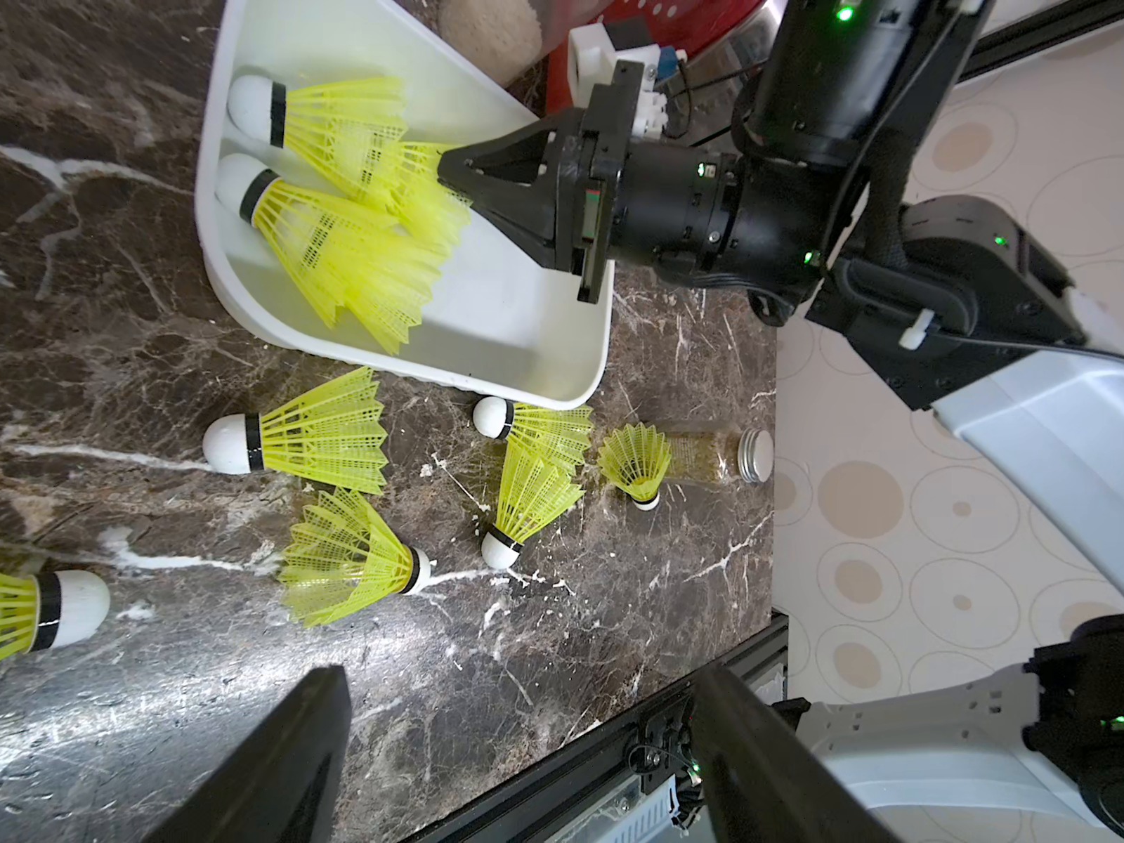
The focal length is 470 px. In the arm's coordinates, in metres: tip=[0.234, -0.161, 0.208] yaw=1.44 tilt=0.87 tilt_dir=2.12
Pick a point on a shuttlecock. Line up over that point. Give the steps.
Shuttlecock: pixel (12, 612)
Spot straight below the gripper: (255, 537)
Error right in the image: about -0.084 m
Error up in the image: about -0.009 m
Image right, in the arm's axes = (cos(yaw), sin(yaw)) = (cos(1.44), sin(1.44)) = (0.130, 0.991)
Image up, in the arm's axes = (-sin(yaw), cos(yaw)) = (-0.991, 0.130)
Move = error right * image right + error up * image up = -0.084 * (0.130, 0.991) + (-0.009) * (-0.991, 0.130) = (-0.002, -0.084) m
Goal = tip + move = (0.234, -0.161) + (-0.002, -0.084) = (0.232, -0.245) m
Distance to move = sqrt((-0.002)^2 + (-0.084)^2) = 0.084 m
Lined up to begin with (within 0.02 m)? 0.084 >= 0.02, so no
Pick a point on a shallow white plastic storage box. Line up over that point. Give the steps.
Shallow white plastic storage box: pixel (508, 338)
Spot straight below the gripper: (255, 537)
Error right in the image: about 0.168 m
Error up in the image: about 0.117 m
Image right, in the arm's axes = (cos(yaw), sin(yaw)) = (cos(1.44), sin(1.44)) = (0.130, 0.991)
Image up, in the arm's axes = (-sin(yaw), cos(yaw)) = (-0.991, 0.130)
Move = error right * image right + error up * image up = 0.168 * (0.130, 0.991) + 0.117 * (-0.991, 0.130) = (-0.094, 0.182) m
Goal = tip + move = (0.234, -0.161) + (-0.094, 0.182) = (0.140, 0.021) m
Distance to move = sqrt((-0.094)^2 + 0.182^2) = 0.205 m
Lined up to begin with (within 0.02 m)? 0.205 >= 0.02, so no
